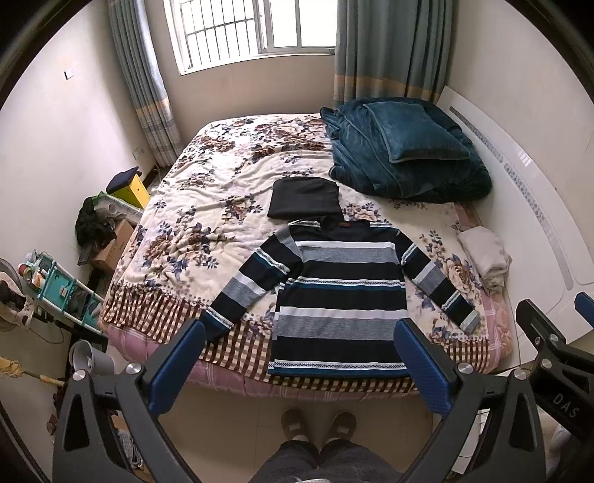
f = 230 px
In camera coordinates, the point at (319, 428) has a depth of 0.953 m.
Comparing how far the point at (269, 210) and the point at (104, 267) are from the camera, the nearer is the point at (269, 210).
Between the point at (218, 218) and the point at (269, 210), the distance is 0.235 m.
